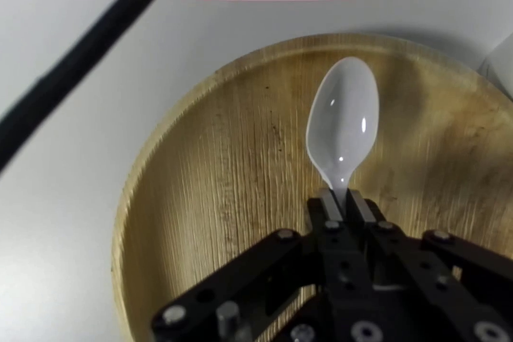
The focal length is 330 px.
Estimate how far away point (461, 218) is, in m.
0.197
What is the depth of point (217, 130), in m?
0.199
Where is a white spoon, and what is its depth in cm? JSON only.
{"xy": [344, 111], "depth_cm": 16.7}
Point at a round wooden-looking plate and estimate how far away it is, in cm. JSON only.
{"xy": [457, 175], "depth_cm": 19.6}
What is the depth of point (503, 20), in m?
0.195
